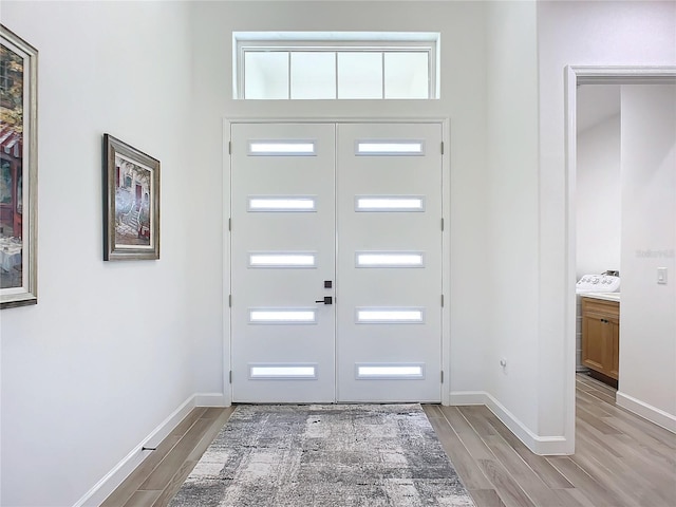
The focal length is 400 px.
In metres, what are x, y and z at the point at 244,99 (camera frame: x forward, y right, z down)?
(3.55, -0.82, -1.35)

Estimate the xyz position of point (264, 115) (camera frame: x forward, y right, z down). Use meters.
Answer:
(3.53, -0.64, -1.21)

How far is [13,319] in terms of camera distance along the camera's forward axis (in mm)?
1587

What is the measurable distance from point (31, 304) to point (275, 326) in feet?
6.79

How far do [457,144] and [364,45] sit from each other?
1218mm

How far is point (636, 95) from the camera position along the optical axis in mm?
3395

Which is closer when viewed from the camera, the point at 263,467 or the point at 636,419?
the point at 263,467

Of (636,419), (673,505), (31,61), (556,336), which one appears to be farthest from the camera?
(636,419)

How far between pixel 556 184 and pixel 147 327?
2.87 meters

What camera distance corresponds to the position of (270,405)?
11.6ft

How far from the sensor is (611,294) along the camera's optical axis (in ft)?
13.9

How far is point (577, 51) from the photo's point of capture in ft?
8.71

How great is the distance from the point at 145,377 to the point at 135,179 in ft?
4.24

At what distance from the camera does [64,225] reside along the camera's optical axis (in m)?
1.89

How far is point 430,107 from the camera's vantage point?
354 cm

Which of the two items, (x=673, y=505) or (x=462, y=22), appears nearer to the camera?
(x=673, y=505)

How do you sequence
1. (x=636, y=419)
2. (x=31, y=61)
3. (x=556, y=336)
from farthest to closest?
1. (x=636, y=419)
2. (x=556, y=336)
3. (x=31, y=61)

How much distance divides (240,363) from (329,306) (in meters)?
0.93

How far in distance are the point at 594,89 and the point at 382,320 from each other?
3.13 metres

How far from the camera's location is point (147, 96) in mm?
2725

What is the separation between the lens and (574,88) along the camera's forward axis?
2643 millimetres

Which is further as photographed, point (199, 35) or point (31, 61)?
point (199, 35)

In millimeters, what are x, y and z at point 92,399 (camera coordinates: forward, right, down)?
(2096, -1274, 759)
